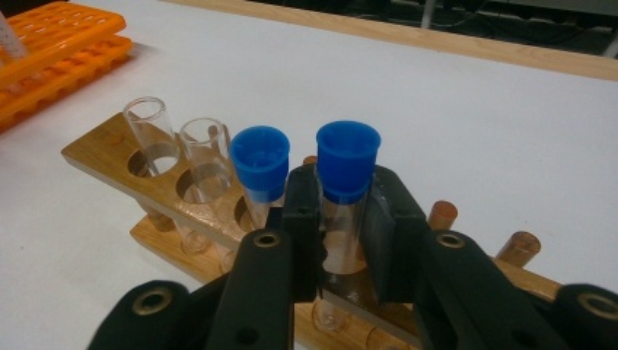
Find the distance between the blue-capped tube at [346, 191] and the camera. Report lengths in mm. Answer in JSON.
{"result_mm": 76}
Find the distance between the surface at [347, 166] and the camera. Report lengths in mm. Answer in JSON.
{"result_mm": 69}
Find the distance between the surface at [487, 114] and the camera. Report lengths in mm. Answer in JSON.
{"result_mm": 281}
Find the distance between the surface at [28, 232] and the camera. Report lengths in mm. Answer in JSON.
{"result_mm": 220}
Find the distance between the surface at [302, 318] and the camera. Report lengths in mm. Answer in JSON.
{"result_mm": 159}
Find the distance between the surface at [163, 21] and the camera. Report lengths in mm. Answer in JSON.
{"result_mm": 458}
